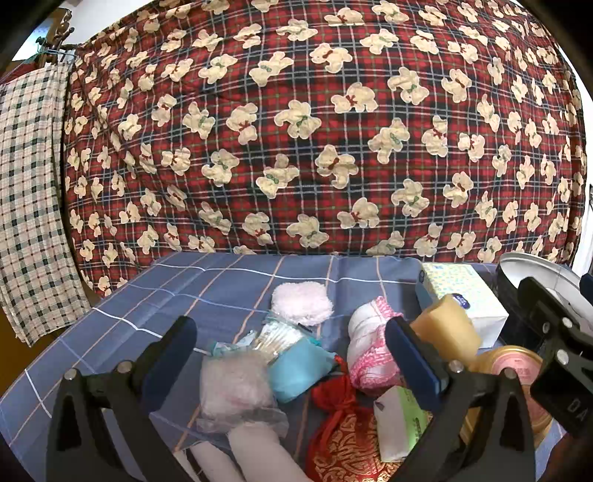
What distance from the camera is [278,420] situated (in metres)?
0.13

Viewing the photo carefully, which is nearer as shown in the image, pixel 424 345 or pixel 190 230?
pixel 424 345

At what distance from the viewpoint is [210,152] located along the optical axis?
1.238 ft

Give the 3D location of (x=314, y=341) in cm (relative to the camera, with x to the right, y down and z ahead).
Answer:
(2.5, 9.0, 21.8)

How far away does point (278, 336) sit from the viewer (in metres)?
0.21

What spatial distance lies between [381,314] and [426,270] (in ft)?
0.38

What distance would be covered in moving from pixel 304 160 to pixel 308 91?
12.4 centimetres

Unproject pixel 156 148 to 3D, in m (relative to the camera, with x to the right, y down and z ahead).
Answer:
(-0.283, -0.224, 0.382)

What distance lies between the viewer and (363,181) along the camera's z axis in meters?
0.36

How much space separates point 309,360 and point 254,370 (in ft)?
0.18

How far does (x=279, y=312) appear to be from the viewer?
0.25 metres

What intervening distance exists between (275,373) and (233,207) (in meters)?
0.33

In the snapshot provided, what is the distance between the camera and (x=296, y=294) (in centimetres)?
26.9

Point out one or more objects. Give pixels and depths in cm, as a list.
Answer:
- pink fluffy puff [302, 302]: 25.7 cm
- teal pouch [297, 371]: 17.1 cm
- red embroidered pouch [341, 438]: 10.4 cm
- small tissue pack [398, 423]: 8.9 cm
- blue checked cloth [208, 282]: 35.9 cm

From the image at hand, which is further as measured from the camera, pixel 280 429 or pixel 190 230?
pixel 190 230

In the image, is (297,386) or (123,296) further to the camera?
(123,296)

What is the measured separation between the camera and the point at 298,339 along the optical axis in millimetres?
209

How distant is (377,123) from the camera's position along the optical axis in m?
0.31
